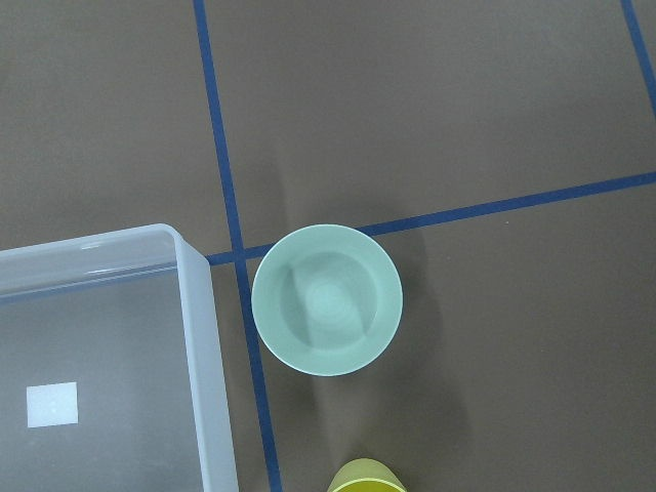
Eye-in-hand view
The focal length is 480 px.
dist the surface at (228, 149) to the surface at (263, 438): 0.258 metres
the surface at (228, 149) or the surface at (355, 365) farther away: the surface at (228, 149)
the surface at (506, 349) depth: 0.410 metres
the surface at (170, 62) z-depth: 0.454 metres
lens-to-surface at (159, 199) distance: 0.436 metres
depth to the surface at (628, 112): 0.436 metres
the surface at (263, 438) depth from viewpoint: 0.406 metres
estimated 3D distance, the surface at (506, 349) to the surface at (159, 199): 0.336 metres
